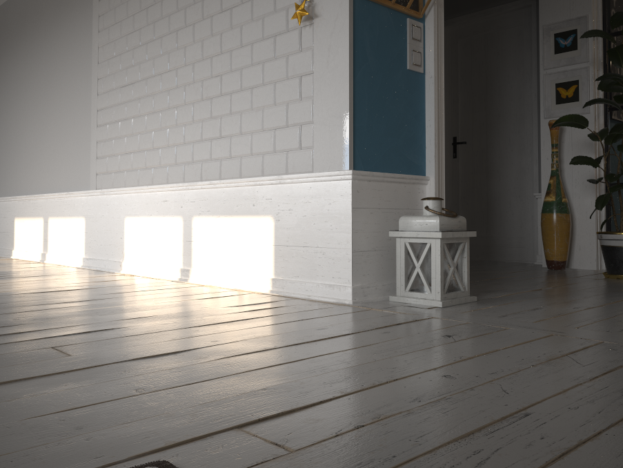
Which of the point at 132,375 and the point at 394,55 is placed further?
the point at 394,55

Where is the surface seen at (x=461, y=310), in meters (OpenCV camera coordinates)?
(0.62, 0.32, 2.53)

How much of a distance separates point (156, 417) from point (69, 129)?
14.4 ft

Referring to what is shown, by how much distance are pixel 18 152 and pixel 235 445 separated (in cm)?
570

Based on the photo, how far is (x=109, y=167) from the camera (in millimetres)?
4446

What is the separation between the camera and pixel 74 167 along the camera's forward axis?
4.97 meters

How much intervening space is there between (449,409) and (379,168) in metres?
1.76

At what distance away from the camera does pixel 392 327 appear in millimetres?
2152

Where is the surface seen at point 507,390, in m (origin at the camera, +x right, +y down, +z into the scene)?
(0.43, 0.34, 1.36)

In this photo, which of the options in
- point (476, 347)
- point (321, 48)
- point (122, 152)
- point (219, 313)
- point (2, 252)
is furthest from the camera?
point (2, 252)

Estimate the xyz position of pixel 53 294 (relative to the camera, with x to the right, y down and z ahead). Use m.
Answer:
(-1.30, 0.30, 3.12)

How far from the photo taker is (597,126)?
14.9ft

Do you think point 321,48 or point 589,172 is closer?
point 321,48

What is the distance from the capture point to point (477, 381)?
1437 millimetres

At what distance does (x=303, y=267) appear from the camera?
2974 mm

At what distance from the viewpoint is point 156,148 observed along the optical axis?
13.0 feet

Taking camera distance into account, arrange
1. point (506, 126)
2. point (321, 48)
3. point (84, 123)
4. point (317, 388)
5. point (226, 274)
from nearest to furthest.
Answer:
point (317, 388), point (321, 48), point (226, 274), point (84, 123), point (506, 126)

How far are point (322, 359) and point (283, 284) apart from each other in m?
1.39

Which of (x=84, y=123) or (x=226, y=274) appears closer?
(x=226, y=274)

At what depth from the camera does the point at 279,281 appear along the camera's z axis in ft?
10.1

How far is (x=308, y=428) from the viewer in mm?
1130

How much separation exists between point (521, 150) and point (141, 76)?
3.27 m

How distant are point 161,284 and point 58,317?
1171 mm
